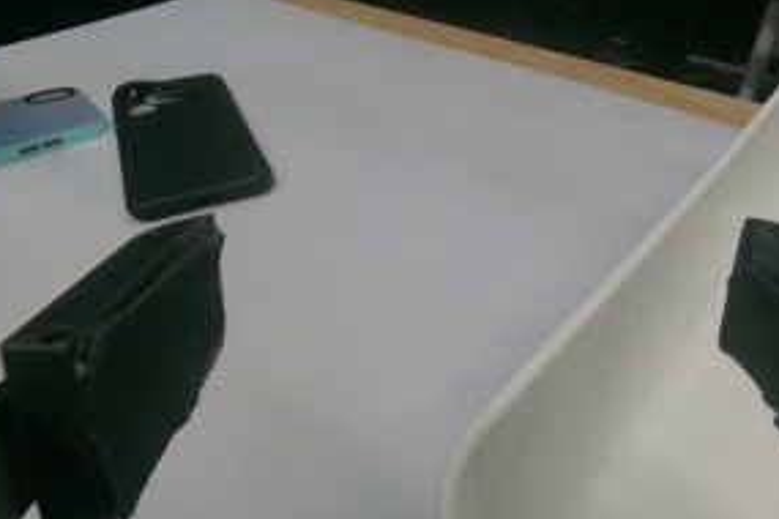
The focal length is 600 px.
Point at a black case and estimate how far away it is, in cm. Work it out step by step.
Pixel: (187, 143)
Endpoints: (122, 156), (247, 126)
Size in the image = sqrt((247 - 122)**2 + (156 - 126)**2) = 129 px
Real size ~ 7.3 cm
Distance from the camera = focal length * real size / size in the image = 600 * 7.3 / 129 = 34.0 cm
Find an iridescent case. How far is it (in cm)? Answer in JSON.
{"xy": [9, 121], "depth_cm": 37.7}
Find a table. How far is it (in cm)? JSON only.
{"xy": [381, 203], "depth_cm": 32.1}
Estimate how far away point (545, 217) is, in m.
0.309
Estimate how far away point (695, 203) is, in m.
0.158
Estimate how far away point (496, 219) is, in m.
0.308
